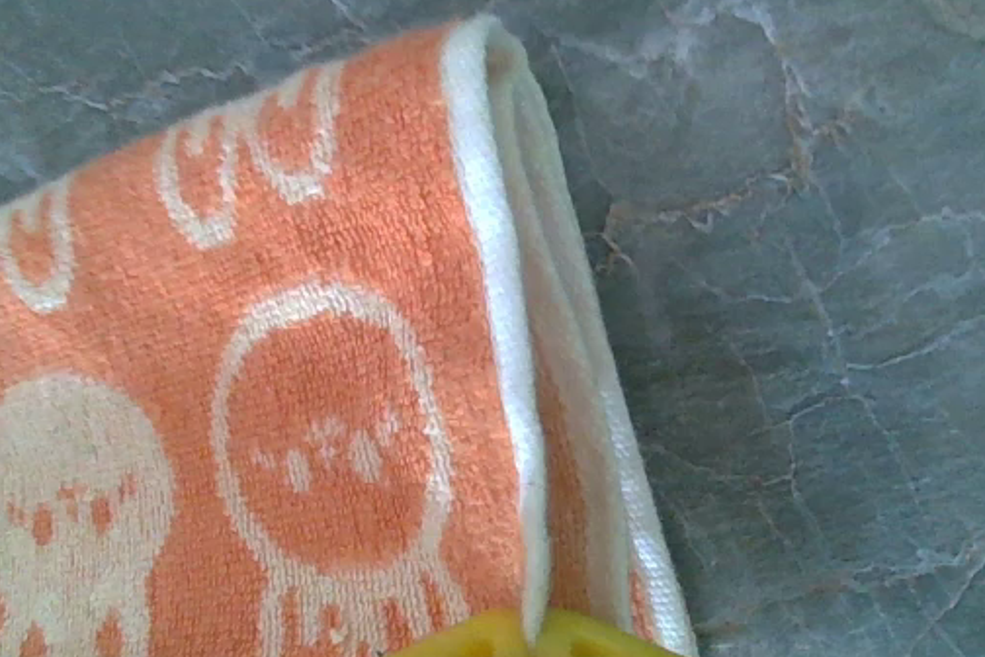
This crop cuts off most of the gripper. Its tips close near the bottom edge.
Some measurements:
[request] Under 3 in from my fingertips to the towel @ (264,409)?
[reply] Yes
